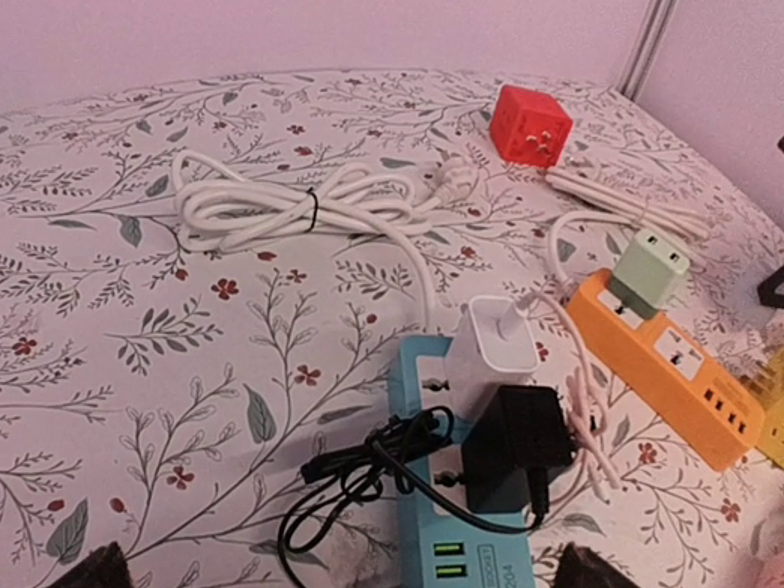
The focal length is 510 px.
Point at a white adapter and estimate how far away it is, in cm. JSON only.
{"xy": [490, 352], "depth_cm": 20.5}
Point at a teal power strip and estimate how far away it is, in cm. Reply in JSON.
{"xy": [473, 573], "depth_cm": 18.3}
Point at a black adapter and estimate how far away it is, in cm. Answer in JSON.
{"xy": [517, 448], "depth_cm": 16.9}
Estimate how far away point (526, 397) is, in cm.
18.4
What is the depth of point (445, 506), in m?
0.161
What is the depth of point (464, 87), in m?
0.582
